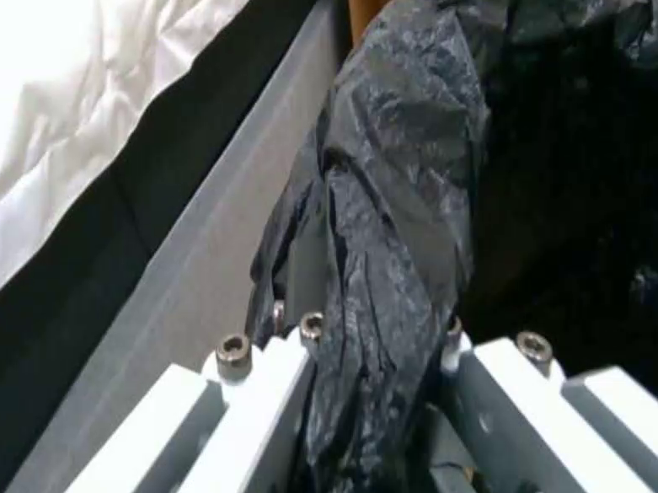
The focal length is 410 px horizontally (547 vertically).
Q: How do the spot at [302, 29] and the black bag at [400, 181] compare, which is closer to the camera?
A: the black bag at [400, 181]
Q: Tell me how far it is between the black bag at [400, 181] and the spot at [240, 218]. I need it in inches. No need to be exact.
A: 20 inches
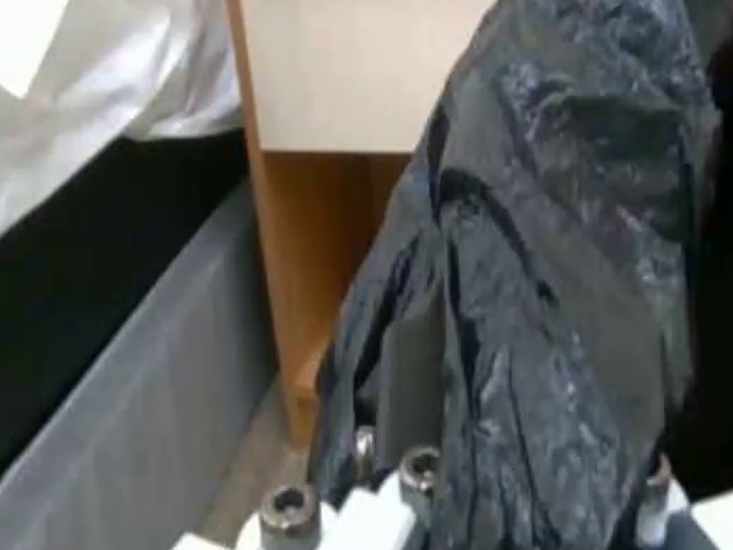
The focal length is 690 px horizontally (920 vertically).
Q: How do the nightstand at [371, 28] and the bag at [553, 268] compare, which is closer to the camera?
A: the bag
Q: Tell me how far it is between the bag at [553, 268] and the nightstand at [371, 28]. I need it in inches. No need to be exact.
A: 20 inches
